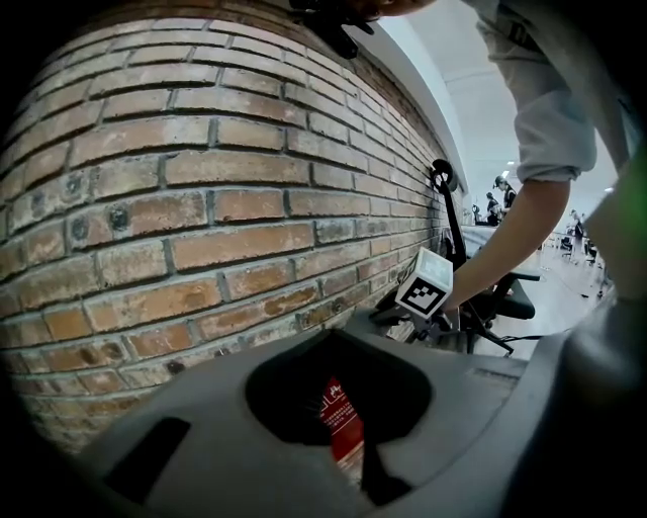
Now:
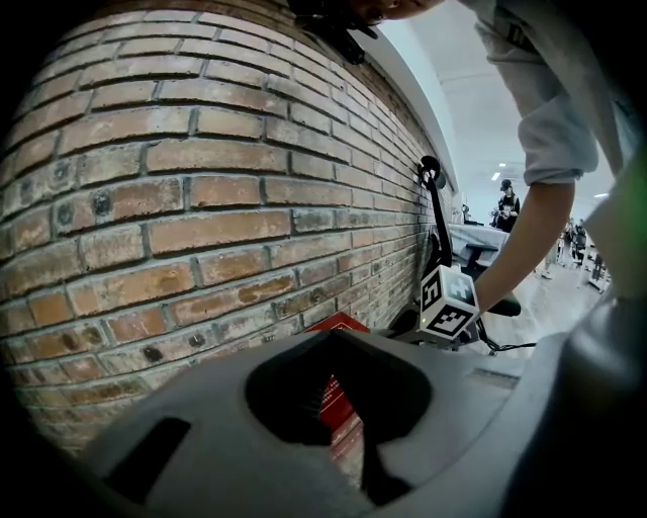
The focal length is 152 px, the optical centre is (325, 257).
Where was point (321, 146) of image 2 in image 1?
[340, 155]
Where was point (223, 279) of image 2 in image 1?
[250, 293]
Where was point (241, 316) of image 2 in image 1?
[266, 328]
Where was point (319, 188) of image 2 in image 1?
[340, 199]
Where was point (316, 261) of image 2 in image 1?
[338, 271]
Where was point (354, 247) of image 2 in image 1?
[372, 255]
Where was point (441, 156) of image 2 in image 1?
[451, 158]
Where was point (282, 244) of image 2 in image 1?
[306, 256]
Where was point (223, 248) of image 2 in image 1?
[250, 262]
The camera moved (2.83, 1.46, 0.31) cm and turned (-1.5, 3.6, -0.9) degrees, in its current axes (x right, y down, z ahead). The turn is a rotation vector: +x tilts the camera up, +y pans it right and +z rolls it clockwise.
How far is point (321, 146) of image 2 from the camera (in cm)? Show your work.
Match in image 1: (340, 155)
Lens distortion: too large to triangulate
Depth by eye ≈ 30.4 cm
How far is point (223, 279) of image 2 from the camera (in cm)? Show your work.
Match in image 1: (250, 293)
Lens distortion: too large to triangulate
Depth by eye ≈ 22.3 cm
